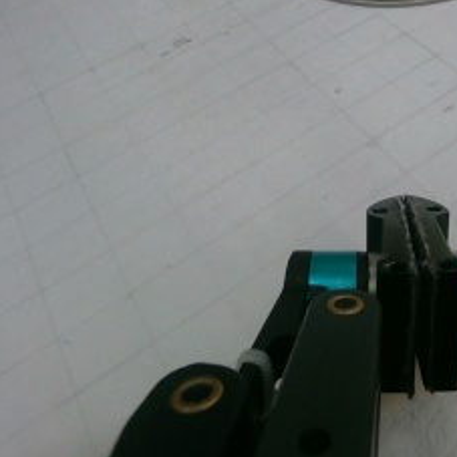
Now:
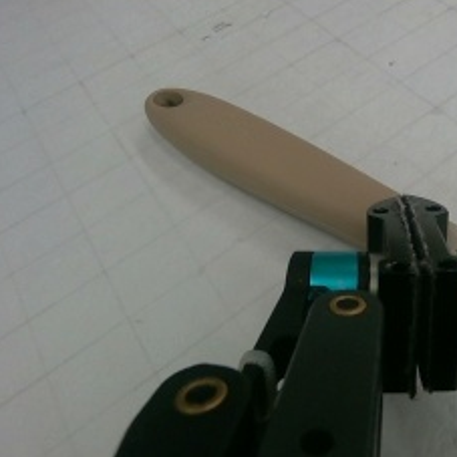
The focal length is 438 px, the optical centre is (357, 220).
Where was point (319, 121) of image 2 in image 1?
[259, 149]
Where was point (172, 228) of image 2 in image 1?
[108, 251]
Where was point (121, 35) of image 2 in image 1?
[85, 46]
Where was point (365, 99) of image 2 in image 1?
[306, 128]
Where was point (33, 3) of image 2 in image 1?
[4, 5]
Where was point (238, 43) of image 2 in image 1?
[195, 61]
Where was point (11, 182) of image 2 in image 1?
out of view
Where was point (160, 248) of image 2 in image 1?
[95, 270]
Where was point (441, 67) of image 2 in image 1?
[385, 97]
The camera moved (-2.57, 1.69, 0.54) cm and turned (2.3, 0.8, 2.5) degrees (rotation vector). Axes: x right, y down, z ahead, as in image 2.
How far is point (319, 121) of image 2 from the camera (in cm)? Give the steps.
Match in image 1: (259, 149)
Lens distortion: small
Without the rotation = (259, 149) rotated by (-2.3, -0.8, -2.5) degrees = (250, 171)
Disparity in x = 250 - 319 = -69 px
Pixels from centre = 250 - 357 = -107 px
Depth = (focal length * move right - pixels from centre * move ahead) / disparity = (438 * (-2.57) - (-107) * 0.54) / (-69) = (-1125.66 - (-57.78)) / (-69) = -1067.88 / (-69) = 15.5 cm
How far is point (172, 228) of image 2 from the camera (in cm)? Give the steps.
Match in image 1: (108, 251)
Lens distortion: small
Without the rotation = (108, 251) rotated by (-2.3, -0.8, -2.5) degrees = (101, 280)
Disparity in x = 101 - 172 = -71 px
Pixels from centre = 101 - 357 = -256 px
Depth = (focal length * move right - pixels from centre * move ahead) / disparity = (438 * (-2.57) - (-256) * 0.54) / (-71) = (-1125.66 - (-138.24)) / (-71) = -987.42 / (-71) = 13.9 cm
